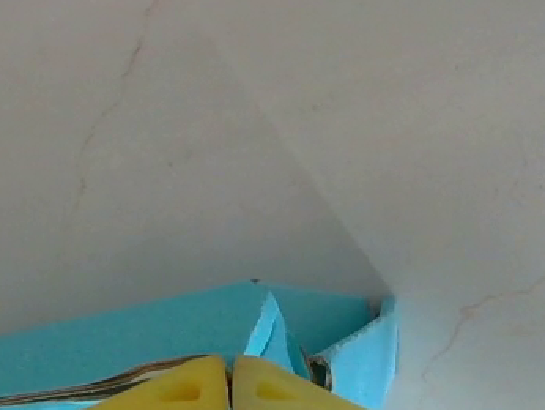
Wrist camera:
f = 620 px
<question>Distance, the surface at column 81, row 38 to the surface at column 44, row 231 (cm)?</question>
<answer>8.8</answer>
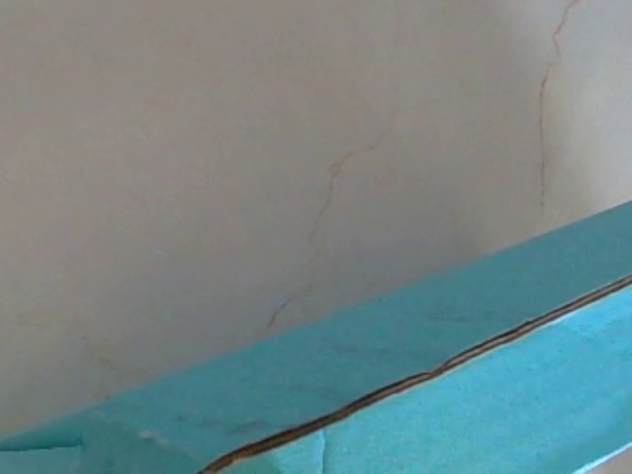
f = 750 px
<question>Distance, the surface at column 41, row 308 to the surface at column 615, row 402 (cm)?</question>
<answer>14.6</answer>
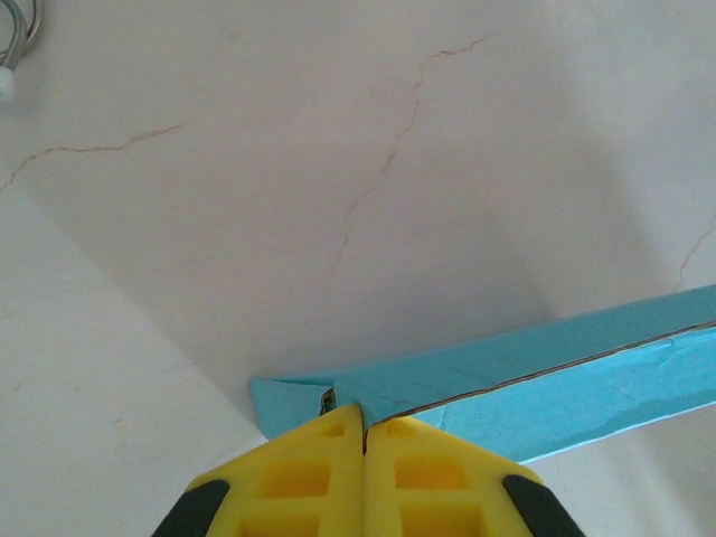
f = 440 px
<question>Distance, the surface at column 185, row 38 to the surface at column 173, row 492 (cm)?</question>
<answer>23.4</answer>
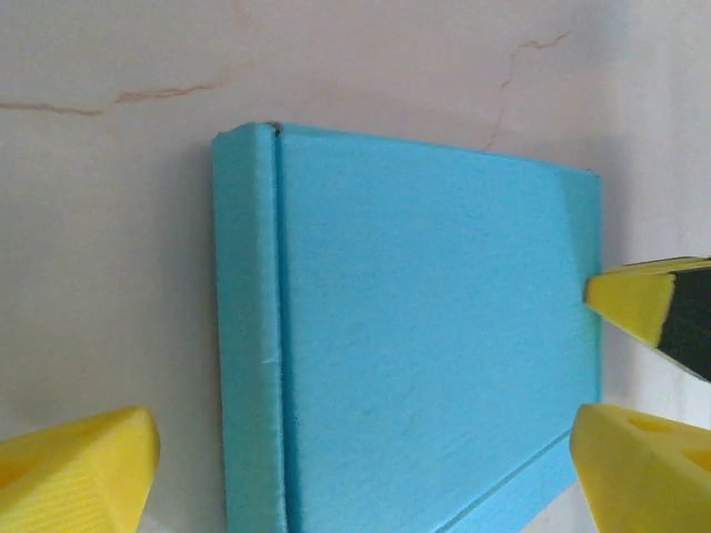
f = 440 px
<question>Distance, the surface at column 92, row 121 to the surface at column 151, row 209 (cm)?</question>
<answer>2.4</answer>
